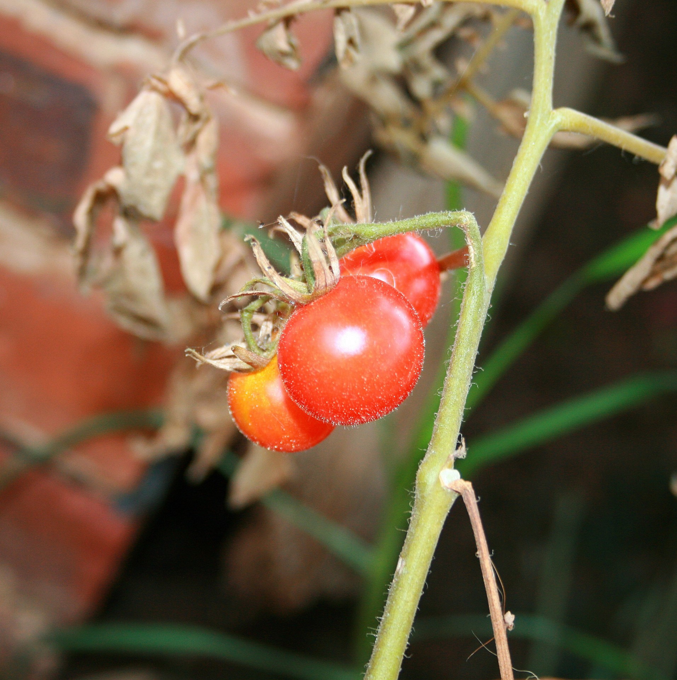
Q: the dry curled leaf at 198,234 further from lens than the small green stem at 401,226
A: Yes.
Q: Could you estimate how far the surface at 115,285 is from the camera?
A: Somewhere near 22.4 centimeters.
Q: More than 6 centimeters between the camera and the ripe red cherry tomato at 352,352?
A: Yes.
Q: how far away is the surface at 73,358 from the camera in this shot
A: Somewhere near 30.7 centimeters.
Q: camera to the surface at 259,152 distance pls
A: Roughly 28.1 centimeters from the viewpoint.
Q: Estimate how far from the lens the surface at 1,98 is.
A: Around 26.7 centimeters.
